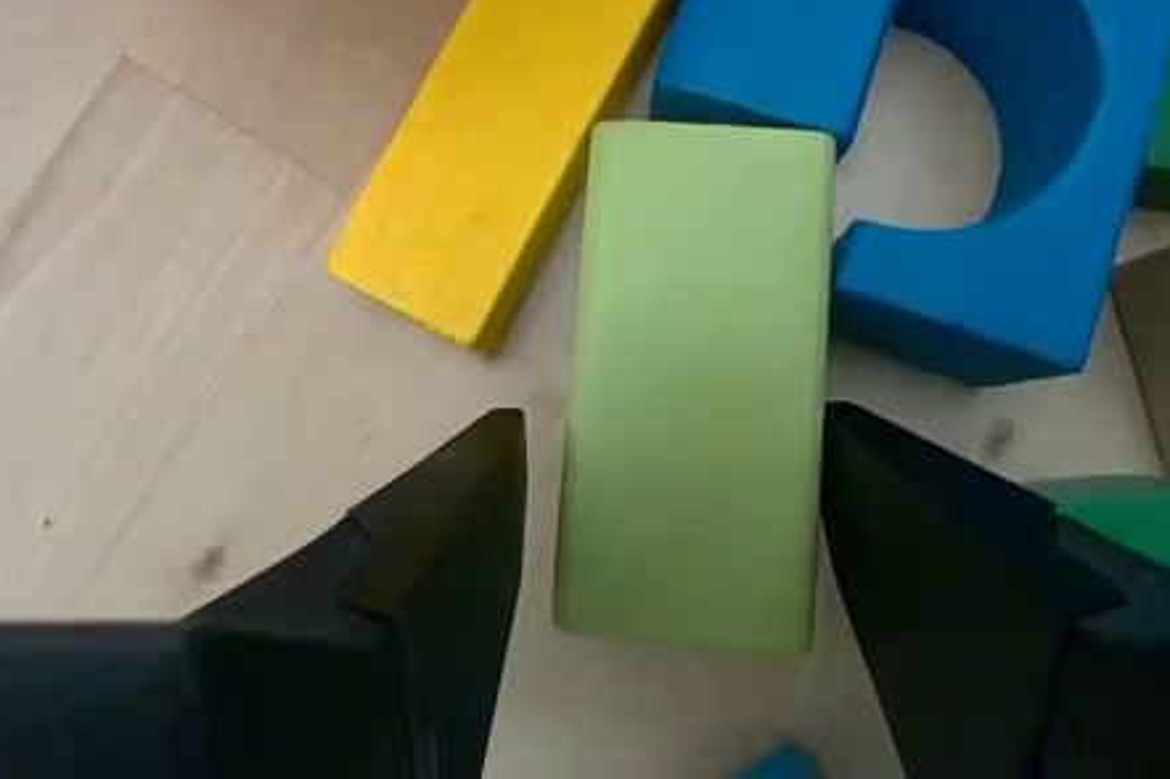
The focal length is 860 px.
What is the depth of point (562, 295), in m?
0.131
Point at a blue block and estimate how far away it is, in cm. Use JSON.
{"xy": [784, 11], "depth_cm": 11.1}
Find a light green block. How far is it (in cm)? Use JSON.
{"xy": [702, 306], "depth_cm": 10.0}
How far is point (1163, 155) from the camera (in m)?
0.115
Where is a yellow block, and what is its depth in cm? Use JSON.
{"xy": [467, 194], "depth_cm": 12.0}
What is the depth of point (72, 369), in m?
0.133
